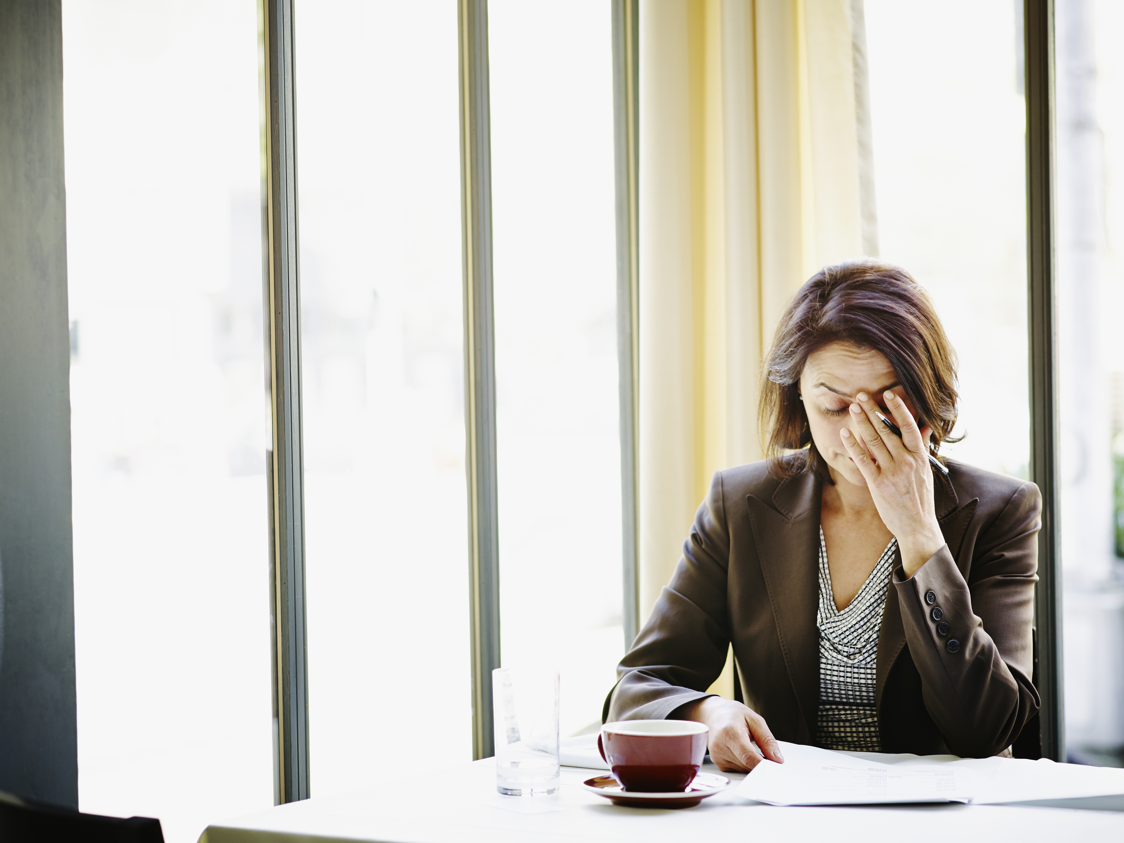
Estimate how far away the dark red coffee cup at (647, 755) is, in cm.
232.1
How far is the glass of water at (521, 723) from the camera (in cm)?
233.6
